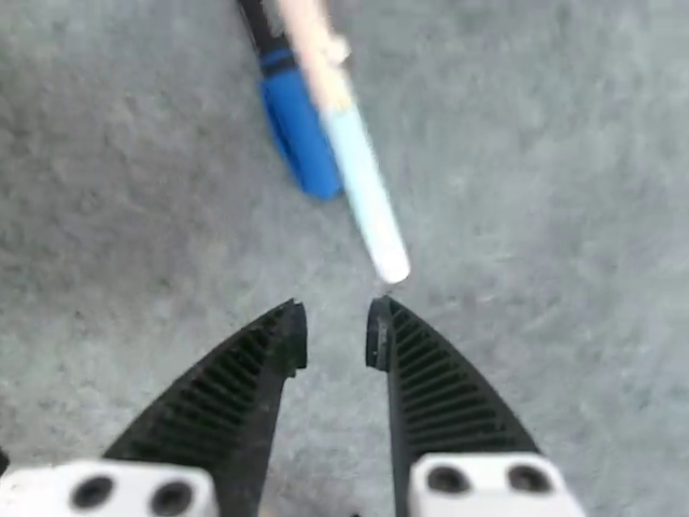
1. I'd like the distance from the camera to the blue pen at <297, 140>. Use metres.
0.148 metres
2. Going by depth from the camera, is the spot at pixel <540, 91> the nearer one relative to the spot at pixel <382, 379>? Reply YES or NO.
YES
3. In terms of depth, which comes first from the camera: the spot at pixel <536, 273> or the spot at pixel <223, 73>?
The spot at pixel <223, 73>
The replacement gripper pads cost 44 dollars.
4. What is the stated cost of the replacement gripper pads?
The stated cost is 44 dollars.
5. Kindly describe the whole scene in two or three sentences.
Two pens lie close together on a mottled grey surface in the upper part of the view, one blue and black and the other pale blue and pinkish. At the bottom, two black ribbed gripper fingers with white mounts point towards them. The image is somewhat blurred.
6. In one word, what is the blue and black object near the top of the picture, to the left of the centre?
Pen
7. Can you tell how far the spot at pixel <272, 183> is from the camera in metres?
0.162 metres
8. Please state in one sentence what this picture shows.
The picture shows a gripper with two dark ribbed fingers above a grey surface on which two pens lie side by side.
